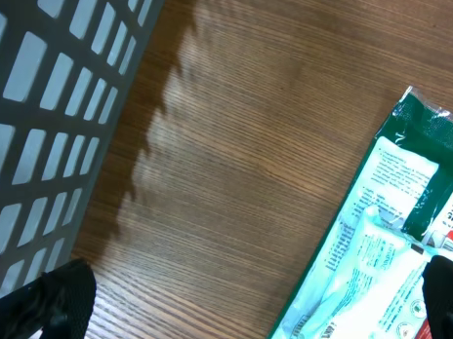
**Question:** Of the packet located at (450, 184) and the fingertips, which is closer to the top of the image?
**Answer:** The packet located at (450, 184).

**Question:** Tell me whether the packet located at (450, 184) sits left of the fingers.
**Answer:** No.

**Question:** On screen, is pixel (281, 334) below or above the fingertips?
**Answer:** Below.

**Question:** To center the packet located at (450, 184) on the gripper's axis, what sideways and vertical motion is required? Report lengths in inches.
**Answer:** 6.0 inches to the right and 2.1 inches down.

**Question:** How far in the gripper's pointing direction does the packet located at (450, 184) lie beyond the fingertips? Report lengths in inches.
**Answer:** 5.9 inches.

